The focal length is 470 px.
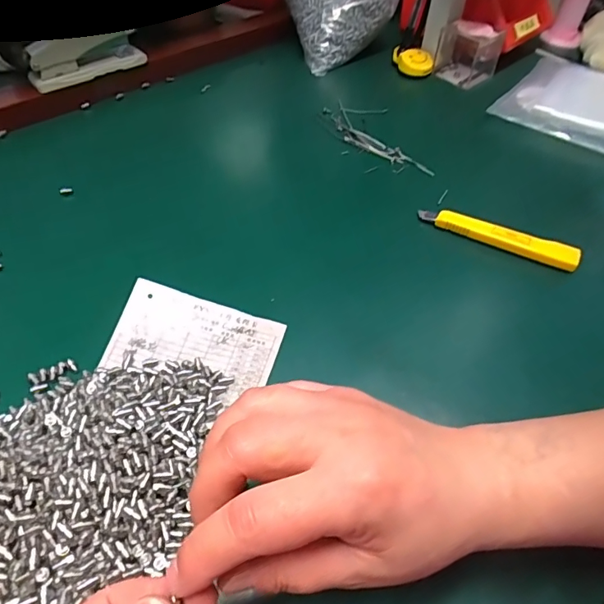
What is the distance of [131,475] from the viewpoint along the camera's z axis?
24.8 centimetres

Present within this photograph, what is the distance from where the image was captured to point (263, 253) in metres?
0.504

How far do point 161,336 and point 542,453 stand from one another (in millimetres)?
236

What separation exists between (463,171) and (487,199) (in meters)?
0.047

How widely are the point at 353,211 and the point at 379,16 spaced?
0.974ft

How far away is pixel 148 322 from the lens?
1.066 feet

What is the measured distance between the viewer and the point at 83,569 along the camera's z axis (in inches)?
8.92

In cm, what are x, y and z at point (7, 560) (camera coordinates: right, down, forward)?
(-14.0, 12.3, 22.5)

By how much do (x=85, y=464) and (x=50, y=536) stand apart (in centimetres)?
3.5

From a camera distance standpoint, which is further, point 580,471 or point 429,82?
point 429,82

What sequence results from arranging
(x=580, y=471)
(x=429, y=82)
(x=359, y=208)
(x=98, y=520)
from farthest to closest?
(x=429, y=82), (x=359, y=208), (x=98, y=520), (x=580, y=471)

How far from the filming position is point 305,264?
497mm

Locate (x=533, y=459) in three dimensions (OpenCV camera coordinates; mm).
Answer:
(101, 68, 206)

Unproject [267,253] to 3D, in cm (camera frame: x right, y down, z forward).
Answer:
(-3.7, -5.2, 50.3)

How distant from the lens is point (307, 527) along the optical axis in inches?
6.20

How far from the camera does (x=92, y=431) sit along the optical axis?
266mm

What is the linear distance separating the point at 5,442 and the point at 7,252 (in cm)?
20.7

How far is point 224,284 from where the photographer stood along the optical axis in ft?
1.652

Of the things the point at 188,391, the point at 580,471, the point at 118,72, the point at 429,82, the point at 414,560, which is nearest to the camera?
the point at 414,560

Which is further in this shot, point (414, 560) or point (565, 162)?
point (565, 162)

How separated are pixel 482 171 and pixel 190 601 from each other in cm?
54.3

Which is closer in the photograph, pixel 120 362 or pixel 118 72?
pixel 120 362

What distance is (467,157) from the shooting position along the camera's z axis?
580mm
